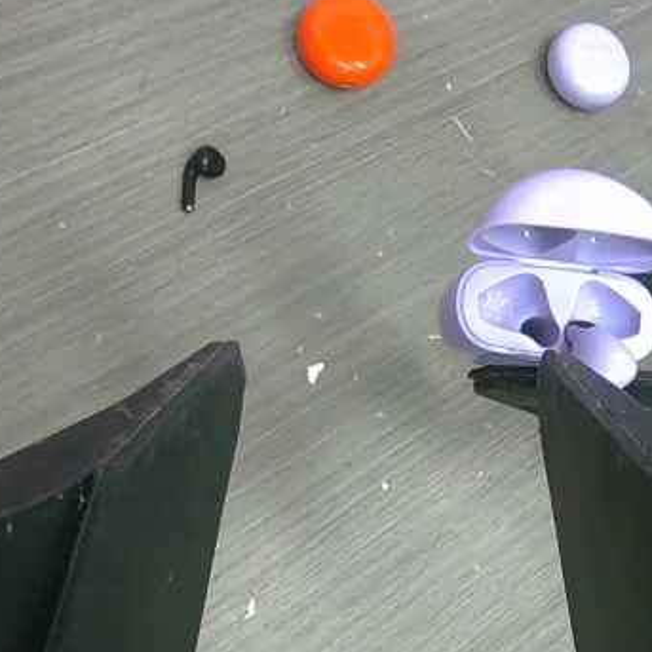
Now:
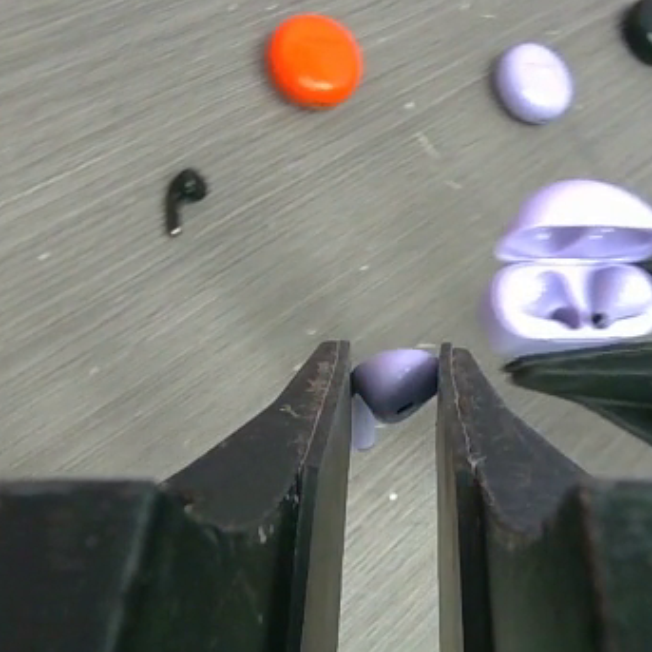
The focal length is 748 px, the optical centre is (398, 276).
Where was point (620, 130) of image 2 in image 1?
out of view
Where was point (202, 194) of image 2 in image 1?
[219, 172]
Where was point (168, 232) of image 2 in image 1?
[183, 208]
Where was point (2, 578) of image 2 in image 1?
on the gripper
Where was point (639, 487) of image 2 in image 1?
on the gripper
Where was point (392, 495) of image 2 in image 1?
[384, 485]
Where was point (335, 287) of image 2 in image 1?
[348, 272]
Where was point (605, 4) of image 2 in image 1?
out of view
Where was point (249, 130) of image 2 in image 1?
[276, 107]
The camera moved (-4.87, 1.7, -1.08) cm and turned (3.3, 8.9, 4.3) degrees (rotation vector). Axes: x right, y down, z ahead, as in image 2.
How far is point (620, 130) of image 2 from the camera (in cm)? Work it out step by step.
Match in image 1: out of view, so can't triangulate
Estimated depth ≈ 48.8 cm
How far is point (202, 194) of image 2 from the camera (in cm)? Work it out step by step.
Match in image 1: (219, 172)
Lens distortion: small
Corrected for the turn = (219, 172) rotated by (-3.3, -8.9, -4.3) degrees = (86, 230)
Disparity in x = 86 - 202 = -116 px
Pixels from centre = 86 - 398 = -312 px
Depth = (focal length · move right - pixels from centre · move ahead) / disparity = (748 · (-4.87) - (-312) · (-1.08)) / (-116) = (-3642.76 - 336.96) / (-116) = -3979.72 / (-116) = 34.3 cm
